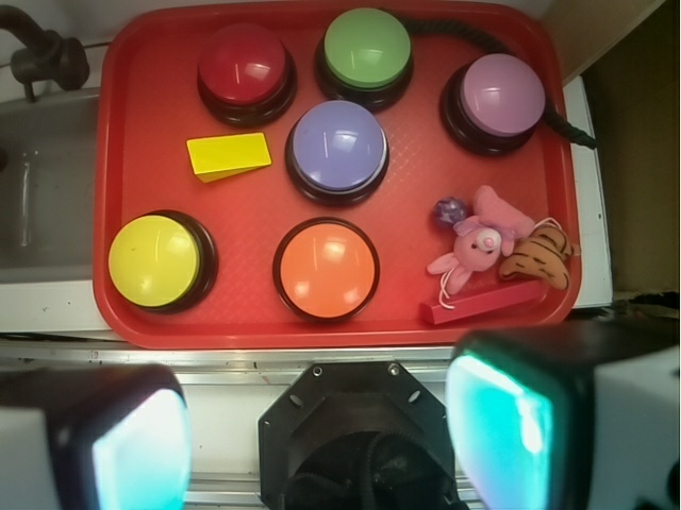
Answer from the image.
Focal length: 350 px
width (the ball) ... 1.0 inches
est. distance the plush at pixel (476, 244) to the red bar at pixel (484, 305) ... 1.9 inches
